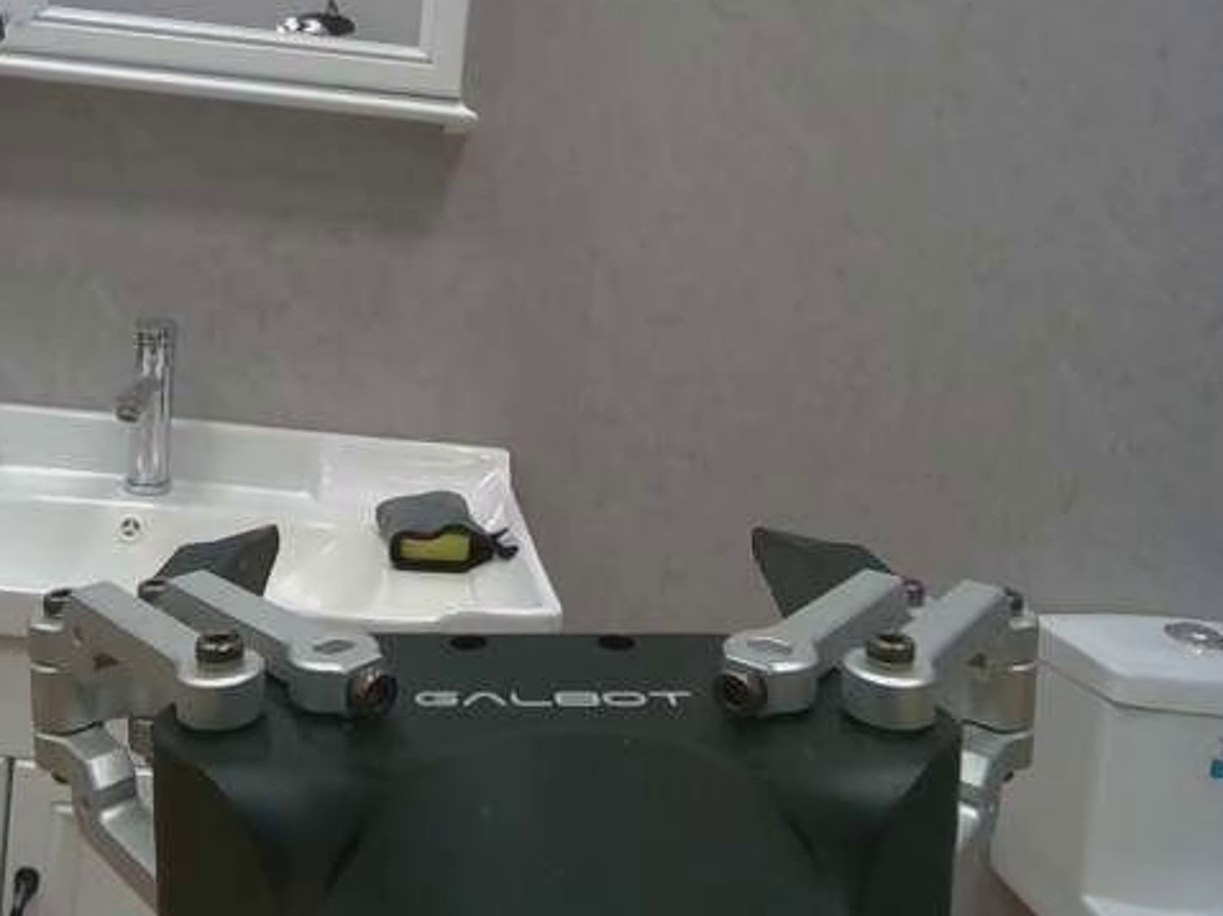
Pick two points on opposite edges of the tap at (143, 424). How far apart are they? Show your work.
Actual span ~ 19.5 cm
Edges: (140, 495), (149, 318)
Span in pixels = sqrt((149 - 140)**2 + (495 - 318)**2) = 177 px
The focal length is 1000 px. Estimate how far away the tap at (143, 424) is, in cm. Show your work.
Depth = focal length * actual span / span in pixels = 1000 * 19.5 / 177 = 110.2 cm
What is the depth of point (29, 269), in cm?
113.5
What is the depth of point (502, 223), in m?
1.161
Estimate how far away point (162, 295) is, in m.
1.146
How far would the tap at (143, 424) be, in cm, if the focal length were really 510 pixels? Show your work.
Depth = focal length * actual span / span in pixels = 510 * 19.5 / 177 = 56.2 cm
